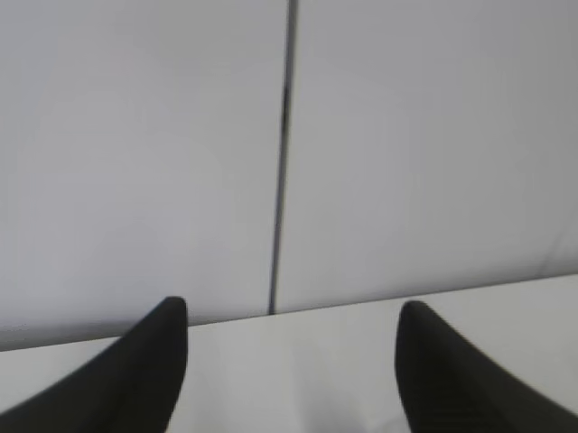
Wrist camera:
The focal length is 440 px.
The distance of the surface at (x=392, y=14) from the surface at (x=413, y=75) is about 0.06 m.
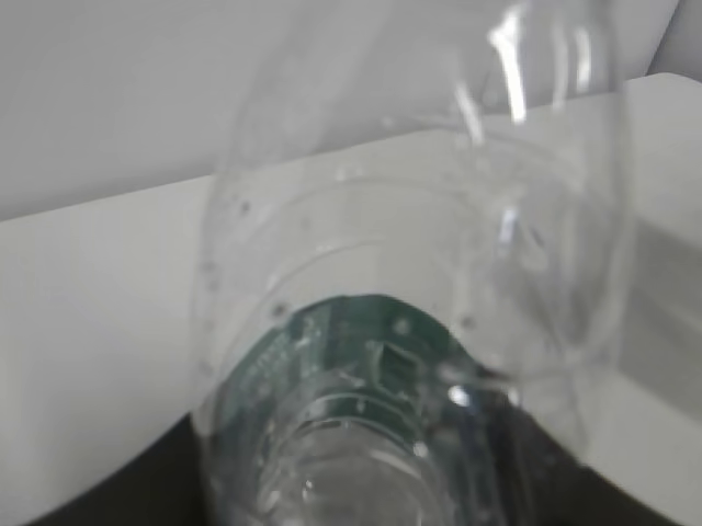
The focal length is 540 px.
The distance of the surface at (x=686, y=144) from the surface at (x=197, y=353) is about 0.49 m.
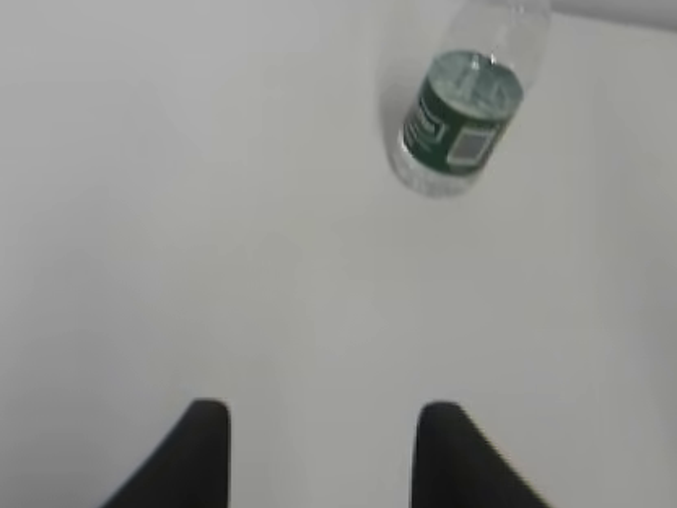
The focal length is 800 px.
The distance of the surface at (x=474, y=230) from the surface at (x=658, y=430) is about 0.15 m.
